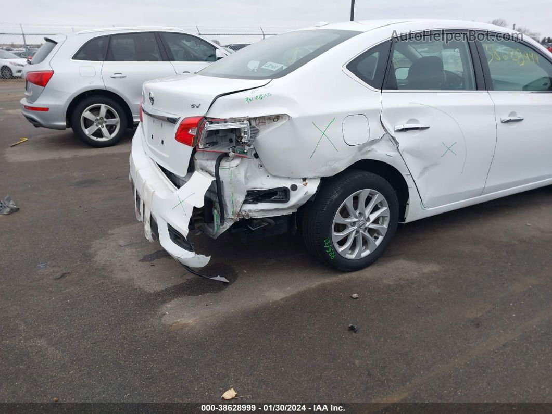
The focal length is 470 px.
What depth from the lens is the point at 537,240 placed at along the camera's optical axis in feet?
13.2

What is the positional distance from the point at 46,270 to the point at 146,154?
116 centimetres

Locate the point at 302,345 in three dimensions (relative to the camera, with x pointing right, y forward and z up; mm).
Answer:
(150, 2703, -789)

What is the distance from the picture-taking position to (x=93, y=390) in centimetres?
239

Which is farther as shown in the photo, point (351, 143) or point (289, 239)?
point (289, 239)

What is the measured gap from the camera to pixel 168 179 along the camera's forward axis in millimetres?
3236

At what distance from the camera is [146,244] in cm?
402

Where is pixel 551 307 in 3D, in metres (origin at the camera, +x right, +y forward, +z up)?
(1.76, 3.04, -0.64)

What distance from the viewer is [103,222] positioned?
4492mm

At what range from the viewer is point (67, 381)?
8.05 ft

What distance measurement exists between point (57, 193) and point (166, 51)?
136 inches

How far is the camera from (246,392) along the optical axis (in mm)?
2369

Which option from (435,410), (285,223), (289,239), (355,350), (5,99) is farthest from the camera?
(5,99)

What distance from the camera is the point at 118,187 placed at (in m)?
5.53

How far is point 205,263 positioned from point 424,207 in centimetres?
178

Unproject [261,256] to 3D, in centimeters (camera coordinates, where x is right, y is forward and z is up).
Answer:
(-12, 378, -40)

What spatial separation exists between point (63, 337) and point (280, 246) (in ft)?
5.90

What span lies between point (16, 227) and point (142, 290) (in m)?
1.88

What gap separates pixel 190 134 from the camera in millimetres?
2885

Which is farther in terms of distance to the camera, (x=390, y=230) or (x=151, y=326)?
(x=390, y=230)

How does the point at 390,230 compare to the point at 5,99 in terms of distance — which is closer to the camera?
the point at 390,230

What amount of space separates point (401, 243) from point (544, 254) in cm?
110

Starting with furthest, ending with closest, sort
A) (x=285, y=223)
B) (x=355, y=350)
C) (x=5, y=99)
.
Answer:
(x=5, y=99) → (x=285, y=223) → (x=355, y=350)
